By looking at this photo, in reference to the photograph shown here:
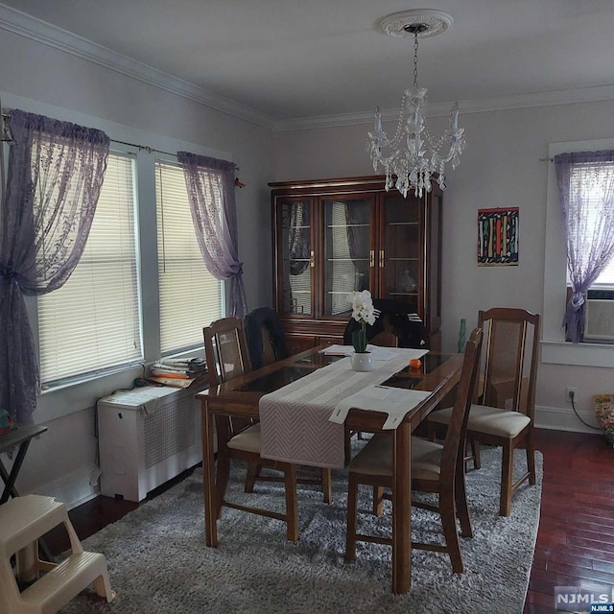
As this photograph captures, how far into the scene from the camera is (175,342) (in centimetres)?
413

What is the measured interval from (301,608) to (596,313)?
325 centimetres

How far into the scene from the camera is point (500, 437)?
9.87ft

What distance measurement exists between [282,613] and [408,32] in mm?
2833

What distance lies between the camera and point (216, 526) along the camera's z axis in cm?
279

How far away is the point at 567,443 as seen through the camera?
423cm

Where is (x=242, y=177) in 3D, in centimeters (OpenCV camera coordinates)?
(-54, -108, 486)

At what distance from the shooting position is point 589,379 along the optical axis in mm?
4480

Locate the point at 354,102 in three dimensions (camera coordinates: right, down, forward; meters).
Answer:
(0.37, -1.61, 4.59)

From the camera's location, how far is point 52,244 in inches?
120

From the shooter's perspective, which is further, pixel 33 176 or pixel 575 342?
pixel 575 342

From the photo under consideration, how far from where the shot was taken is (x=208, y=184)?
4.31 metres

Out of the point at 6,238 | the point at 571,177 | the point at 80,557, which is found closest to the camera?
the point at 80,557

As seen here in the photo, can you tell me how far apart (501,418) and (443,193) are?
227 centimetres

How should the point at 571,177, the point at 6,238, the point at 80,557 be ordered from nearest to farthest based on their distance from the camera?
the point at 80,557
the point at 6,238
the point at 571,177

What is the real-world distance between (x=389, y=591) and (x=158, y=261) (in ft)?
8.24

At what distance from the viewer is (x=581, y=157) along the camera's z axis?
4270 mm

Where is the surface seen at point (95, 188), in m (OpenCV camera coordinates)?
(-1.18, -0.66, 3.26)

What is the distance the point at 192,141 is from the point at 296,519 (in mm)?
2763

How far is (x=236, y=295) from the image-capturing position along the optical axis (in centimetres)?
469

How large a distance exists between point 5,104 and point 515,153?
3.54 m

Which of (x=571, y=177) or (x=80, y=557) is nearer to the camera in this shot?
(x=80, y=557)

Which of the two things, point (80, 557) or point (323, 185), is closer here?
point (80, 557)
